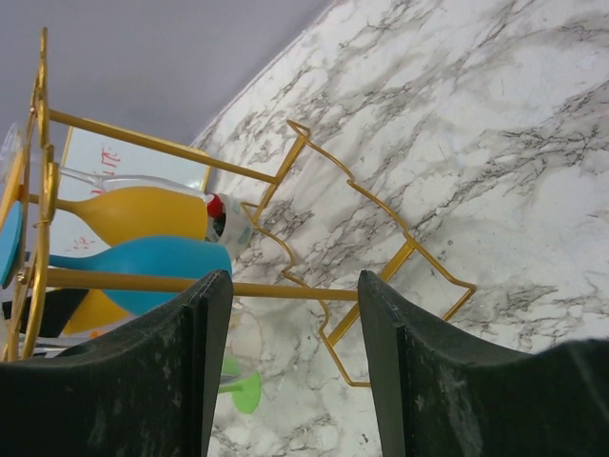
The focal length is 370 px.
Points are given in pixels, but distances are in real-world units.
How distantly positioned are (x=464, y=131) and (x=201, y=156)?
30.3 centimetres

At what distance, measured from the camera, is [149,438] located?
2.95 inches

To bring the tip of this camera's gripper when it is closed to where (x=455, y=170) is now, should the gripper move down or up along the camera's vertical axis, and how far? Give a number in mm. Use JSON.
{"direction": "up", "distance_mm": 82}

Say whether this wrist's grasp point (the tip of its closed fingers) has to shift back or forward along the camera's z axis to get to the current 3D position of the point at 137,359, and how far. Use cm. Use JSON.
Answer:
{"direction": "back", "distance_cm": 7.9}

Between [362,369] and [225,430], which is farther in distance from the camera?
[225,430]

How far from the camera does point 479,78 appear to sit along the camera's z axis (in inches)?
15.26

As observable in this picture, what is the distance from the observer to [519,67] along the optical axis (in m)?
0.359

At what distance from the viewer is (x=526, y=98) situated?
0.348 m

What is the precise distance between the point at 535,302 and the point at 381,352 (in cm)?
27.3

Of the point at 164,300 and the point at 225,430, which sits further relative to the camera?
the point at 225,430

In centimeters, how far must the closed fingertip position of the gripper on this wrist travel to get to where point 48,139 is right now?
17.2

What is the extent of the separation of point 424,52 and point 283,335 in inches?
16.20

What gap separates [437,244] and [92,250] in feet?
2.153

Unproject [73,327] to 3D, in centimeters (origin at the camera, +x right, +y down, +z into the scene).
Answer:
(-24.7, 10.1, 38.9)

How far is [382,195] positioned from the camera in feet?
1.479

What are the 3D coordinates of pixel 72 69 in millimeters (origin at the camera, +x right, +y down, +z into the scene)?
(-423, -291, 664)

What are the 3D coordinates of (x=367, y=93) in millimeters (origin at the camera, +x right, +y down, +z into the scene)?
(81, -185, 499)

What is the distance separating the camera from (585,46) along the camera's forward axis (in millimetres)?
321

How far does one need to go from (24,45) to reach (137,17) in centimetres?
19.8

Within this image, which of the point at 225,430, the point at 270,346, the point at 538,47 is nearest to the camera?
the point at 538,47

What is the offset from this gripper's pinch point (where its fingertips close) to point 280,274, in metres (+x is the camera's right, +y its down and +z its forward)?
(-0.035, 0.045, 0.411)

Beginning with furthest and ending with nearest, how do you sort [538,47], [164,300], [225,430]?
[225,430], [538,47], [164,300]

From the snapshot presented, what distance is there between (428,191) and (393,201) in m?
0.045

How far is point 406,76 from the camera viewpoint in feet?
1.501

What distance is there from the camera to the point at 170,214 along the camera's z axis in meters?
0.378

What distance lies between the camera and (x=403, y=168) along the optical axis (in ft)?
1.428
